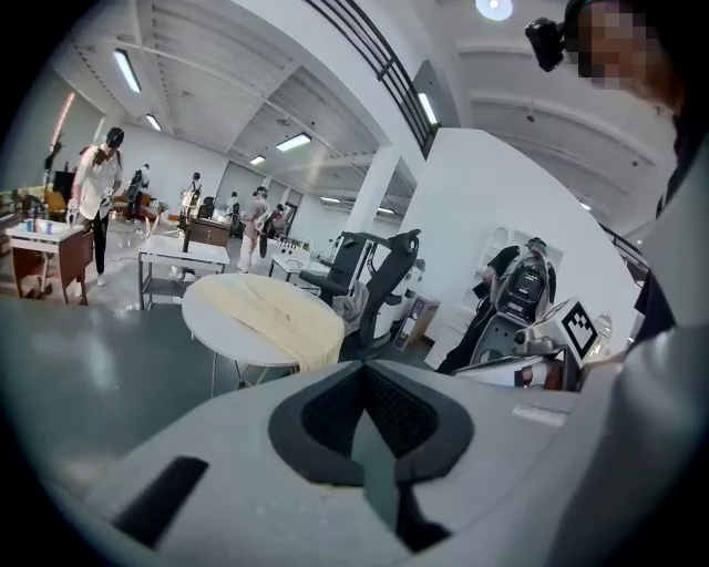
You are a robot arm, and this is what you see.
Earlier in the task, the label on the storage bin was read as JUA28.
What's the depth to the spot at pixel (425, 224)?
8.1ft
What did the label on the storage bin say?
The storage bin's label said JUA28.
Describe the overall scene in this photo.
A wide fisheye view shows a large indoor workspace with white walls, where several people are standing around, some near tables. Furniture is spread around the room, and a gripper's dark jaws are in the foreground. Part of a person with a blurred face is visible at the upper right.
camera to the pants at pixel (278, 316) distance pls
1.5ft
Would you say the spot at pixel (452, 199) lies more than 10ft from where the camera is? (yes/no)
No
Which one's nearer, the spot at pixel (443, 296) or the spot at pixel (273, 133)?
The spot at pixel (443, 296)
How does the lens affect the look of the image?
The fisheye lens bends straight lines and leaves dark, rounded corners around the view.
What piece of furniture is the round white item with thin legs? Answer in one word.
Table
